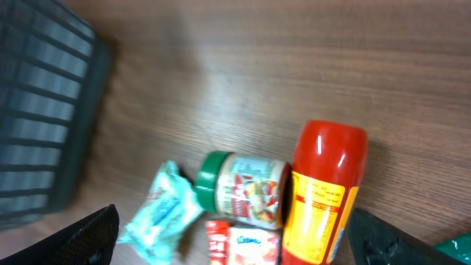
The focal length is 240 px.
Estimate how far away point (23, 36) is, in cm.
30.2
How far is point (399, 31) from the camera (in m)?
0.248
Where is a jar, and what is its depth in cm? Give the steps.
Position in the image: (241, 179)
Opposite edges: (196, 181), (282, 195)
Size in the image = sqrt((282 - 196)^2 + (195 - 181)^2) = 87 px
True size ≈ 8.5 cm
Distance from the camera = focal length * true size / size in the image = 240 * 8.5 / 87 = 23.4 cm
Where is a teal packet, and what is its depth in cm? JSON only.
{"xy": [171, 209], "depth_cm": 28.6}
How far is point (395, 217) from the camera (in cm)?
22.1
